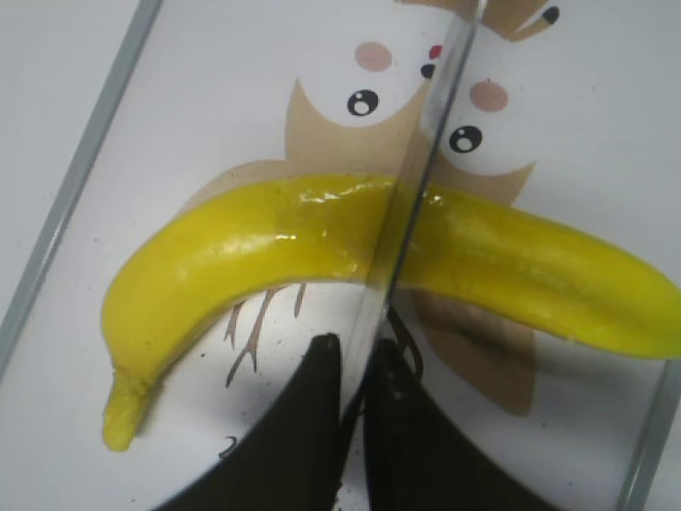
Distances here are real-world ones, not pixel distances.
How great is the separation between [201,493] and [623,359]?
144 millimetres

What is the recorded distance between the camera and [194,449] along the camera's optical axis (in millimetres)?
171

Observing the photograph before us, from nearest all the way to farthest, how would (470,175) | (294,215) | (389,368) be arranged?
(389,368) < (294,215) < (470,175)

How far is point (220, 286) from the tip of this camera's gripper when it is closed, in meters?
0.04

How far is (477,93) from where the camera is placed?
0.17m

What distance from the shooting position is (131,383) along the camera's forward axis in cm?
15.0

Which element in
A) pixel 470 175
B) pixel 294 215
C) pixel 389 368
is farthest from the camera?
pixel 470 175

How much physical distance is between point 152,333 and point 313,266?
1.85 inches

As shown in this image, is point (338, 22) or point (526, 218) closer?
point (526, 218)

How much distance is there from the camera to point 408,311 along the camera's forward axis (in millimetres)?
164

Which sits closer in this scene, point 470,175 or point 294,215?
point 294,215

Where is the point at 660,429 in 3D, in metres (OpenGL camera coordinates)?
(0.100, -0.060, -0.166)

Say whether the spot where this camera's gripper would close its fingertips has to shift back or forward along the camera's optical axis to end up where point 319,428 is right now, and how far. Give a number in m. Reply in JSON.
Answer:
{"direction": "back", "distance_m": 0.039}

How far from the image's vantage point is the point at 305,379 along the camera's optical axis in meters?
0.10

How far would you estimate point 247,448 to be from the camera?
7.6 centimetres

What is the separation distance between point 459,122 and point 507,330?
0.219 ft

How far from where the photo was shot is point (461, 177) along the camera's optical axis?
0.17 meters

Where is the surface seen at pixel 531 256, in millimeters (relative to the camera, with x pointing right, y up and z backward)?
(50, -4, -140)

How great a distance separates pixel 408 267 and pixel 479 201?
2.9 cm

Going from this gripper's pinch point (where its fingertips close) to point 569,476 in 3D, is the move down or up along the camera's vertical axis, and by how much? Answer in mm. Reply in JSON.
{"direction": "down", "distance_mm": 42}

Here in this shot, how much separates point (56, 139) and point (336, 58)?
9.6cm

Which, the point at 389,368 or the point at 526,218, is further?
the point at 526,218

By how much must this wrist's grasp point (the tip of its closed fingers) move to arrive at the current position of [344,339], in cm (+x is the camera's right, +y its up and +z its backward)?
(-0.2, 0.1, -4.6)

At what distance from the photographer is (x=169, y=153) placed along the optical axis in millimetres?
171

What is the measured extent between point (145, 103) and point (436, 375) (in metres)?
0.13

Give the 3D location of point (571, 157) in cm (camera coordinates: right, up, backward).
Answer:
(7.2, 2.6, -16.5)

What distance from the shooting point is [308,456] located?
0.07 m
